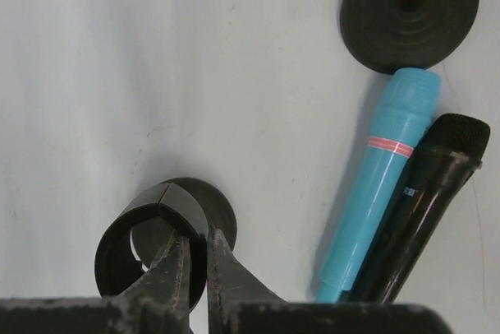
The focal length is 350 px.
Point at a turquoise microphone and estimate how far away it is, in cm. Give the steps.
Location: (401, 122)
Edges: (342, 292), (420, 69)
Size in pixels = √((420 − 342)² + (292 − 69)²) = 236 px
Actual size ≈ 20.2 cm
Distance = focal length × actual size ÷ size in pixels = 350 × 20.2 ÷ 236 = 30.0 cm
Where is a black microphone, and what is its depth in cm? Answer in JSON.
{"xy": [444, 162], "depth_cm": 28.2}
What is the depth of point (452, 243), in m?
0.324
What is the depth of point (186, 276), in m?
0.096
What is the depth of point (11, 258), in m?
0.448
